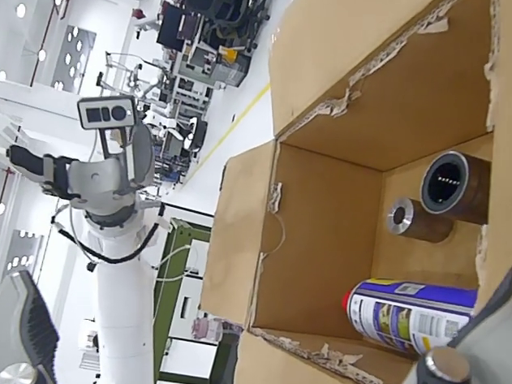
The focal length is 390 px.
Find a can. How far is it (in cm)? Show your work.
Position in the image: (401, 316)
Endpoints: (402, 350), (412, 281)
Size in the image = √((412 − 402)² + (350 − 281)²) = 70 px
Actual size ≈ 6.2 cm
Depth = focal length × actual size ÷ size in the image = 390 × 6.2 ÷ 70 = 34.5 cm
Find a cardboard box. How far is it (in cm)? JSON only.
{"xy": [462, 59], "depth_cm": 24.5}
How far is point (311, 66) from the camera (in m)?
0.362
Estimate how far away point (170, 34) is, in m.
4.366
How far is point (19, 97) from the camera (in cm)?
574.5
